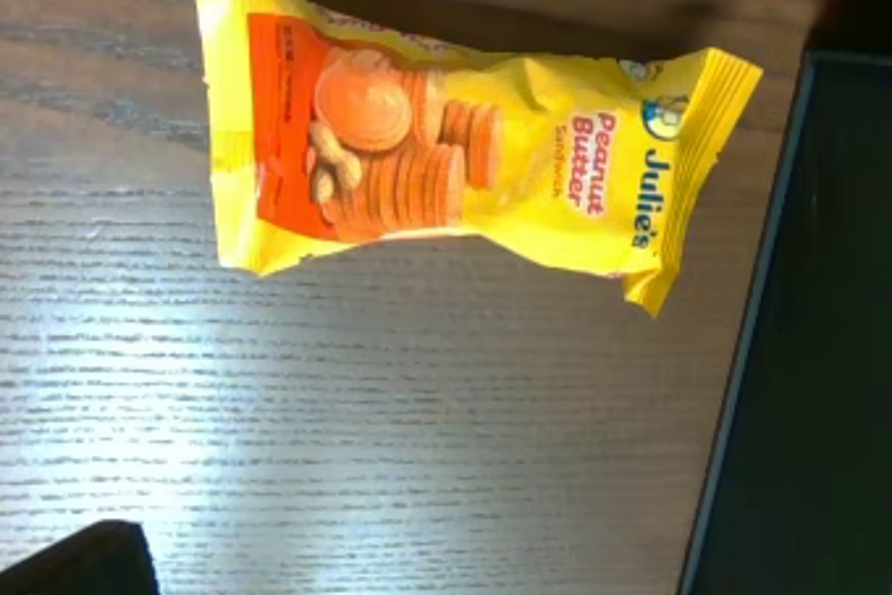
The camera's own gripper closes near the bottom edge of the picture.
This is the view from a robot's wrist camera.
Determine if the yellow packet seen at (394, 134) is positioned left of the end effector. Yes.
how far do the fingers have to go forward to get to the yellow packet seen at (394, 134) 10.3 cm.
